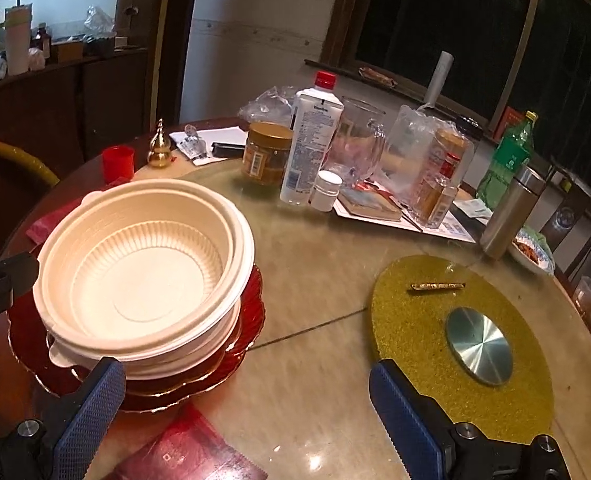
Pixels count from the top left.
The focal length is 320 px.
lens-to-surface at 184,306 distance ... 20.8cm.
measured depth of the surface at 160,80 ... 145.1cm.
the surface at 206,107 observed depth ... 177.0cm.
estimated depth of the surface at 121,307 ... 19.9cm.
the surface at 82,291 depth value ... 19.5cm.
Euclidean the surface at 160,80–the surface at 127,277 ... 161.5cm.
